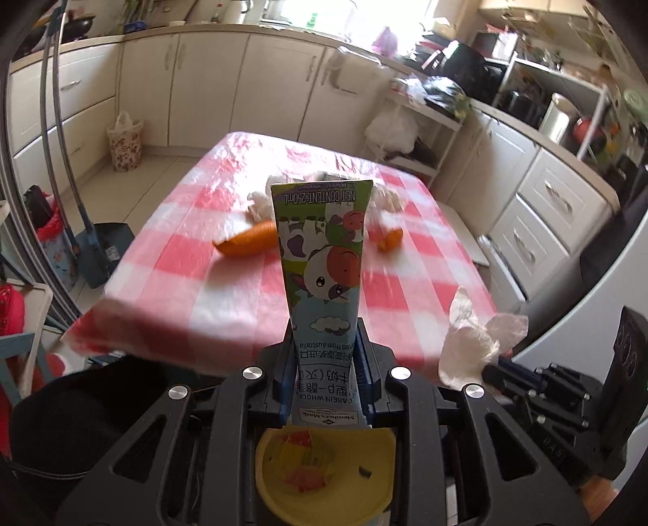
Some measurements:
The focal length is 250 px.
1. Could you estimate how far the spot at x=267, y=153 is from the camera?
45.3 cm
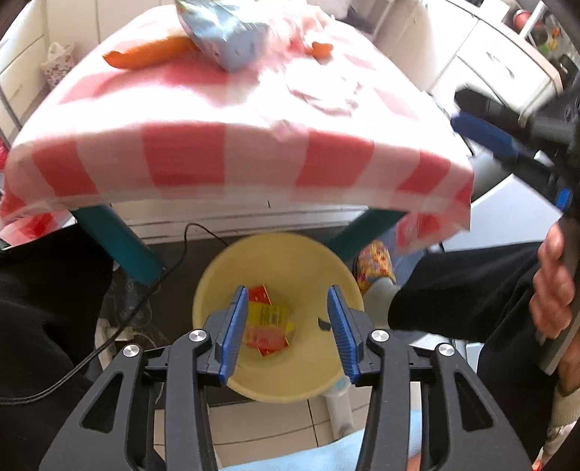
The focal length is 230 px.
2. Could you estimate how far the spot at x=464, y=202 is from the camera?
24.1 cm
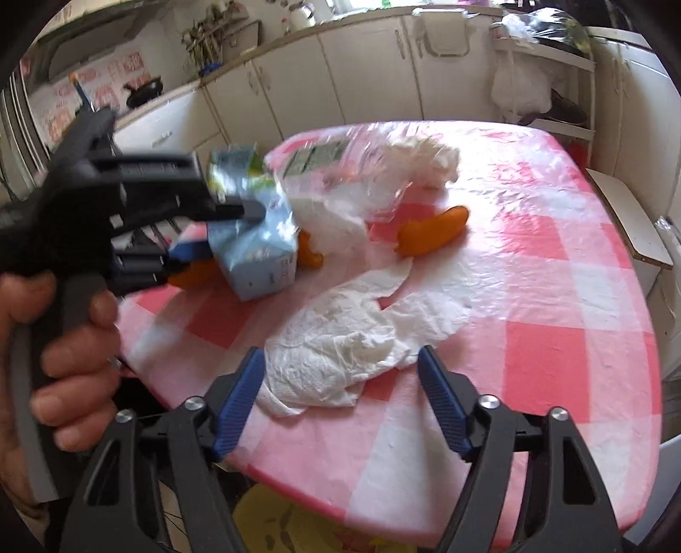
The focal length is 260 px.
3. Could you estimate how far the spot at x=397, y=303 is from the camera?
15.2 cm
